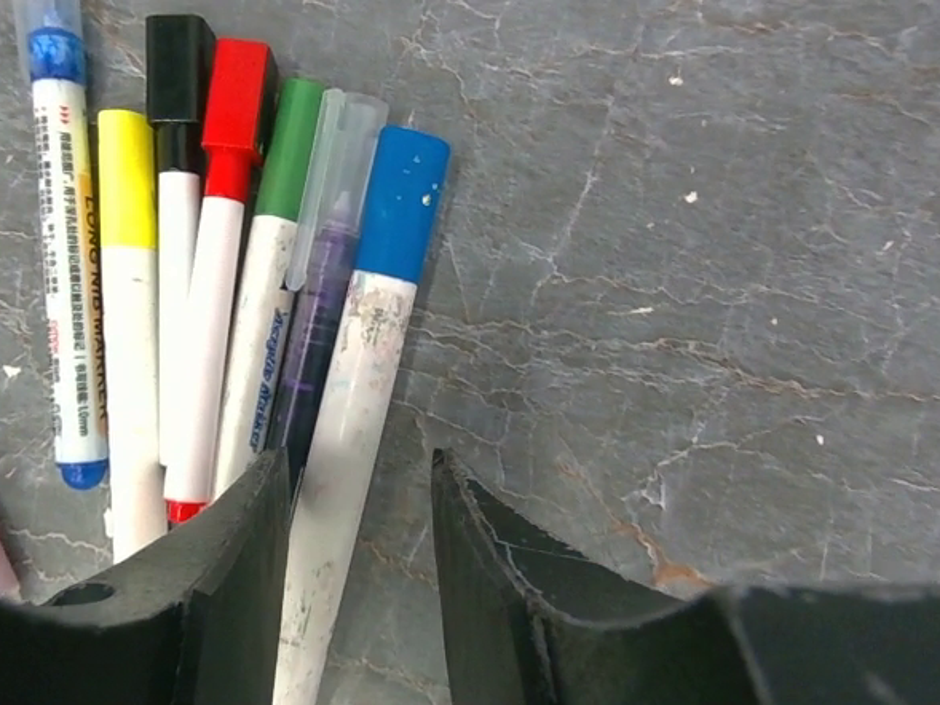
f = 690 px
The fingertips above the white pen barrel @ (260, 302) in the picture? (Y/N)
N.

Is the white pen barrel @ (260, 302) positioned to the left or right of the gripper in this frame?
Going by the photo, left.

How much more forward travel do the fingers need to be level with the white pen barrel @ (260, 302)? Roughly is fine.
The white pen barrel @ (260, 302): 0.03 m.

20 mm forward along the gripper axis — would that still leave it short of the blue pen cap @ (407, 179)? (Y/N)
Y

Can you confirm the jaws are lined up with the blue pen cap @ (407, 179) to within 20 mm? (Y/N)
N

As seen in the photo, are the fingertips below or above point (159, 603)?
The fingertips appear above point (159, 603) in the photo.

